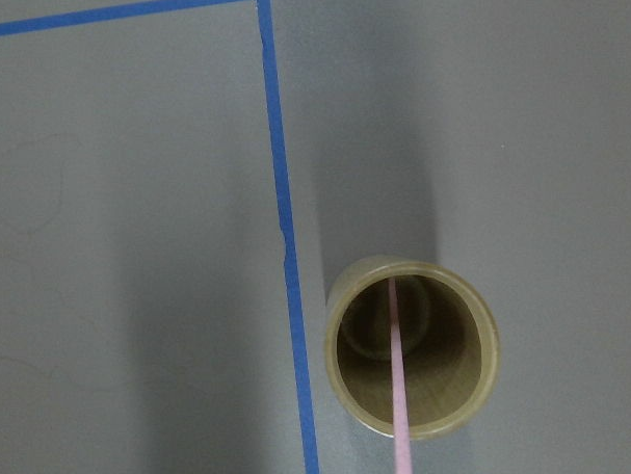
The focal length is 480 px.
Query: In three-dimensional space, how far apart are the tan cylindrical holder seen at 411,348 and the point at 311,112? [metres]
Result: approx 0.186 m
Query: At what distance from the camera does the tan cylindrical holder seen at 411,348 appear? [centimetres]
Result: Depth: 34.1 cm.
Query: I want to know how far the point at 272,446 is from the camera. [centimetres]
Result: About 35.4 cm from the camera.
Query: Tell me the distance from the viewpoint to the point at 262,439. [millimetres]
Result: Around 355 mm.
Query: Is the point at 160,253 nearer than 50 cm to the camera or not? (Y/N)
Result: Y
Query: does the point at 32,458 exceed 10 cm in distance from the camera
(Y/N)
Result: Y
